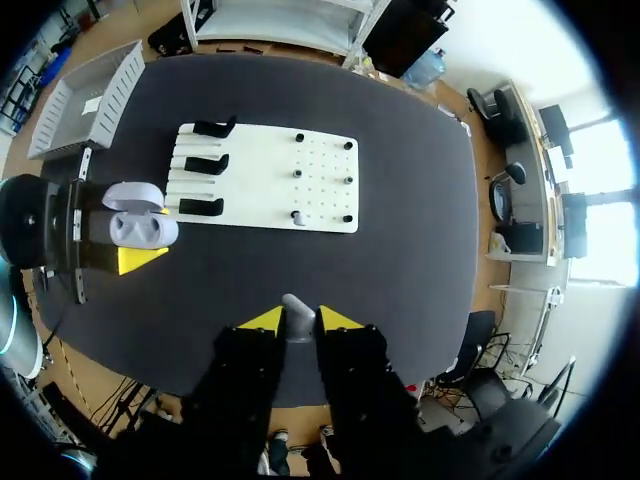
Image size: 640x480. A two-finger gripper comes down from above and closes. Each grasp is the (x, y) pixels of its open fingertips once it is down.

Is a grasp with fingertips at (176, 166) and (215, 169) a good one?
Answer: No

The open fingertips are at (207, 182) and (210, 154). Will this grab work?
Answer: Yes

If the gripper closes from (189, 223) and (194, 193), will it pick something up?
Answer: Yes

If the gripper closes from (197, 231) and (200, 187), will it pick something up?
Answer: Yes

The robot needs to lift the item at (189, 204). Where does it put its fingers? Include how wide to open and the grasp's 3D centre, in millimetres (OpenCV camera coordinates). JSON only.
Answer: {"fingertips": [[202, 224], [205, 193]], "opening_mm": 42, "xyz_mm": [-142, -34, 268]}

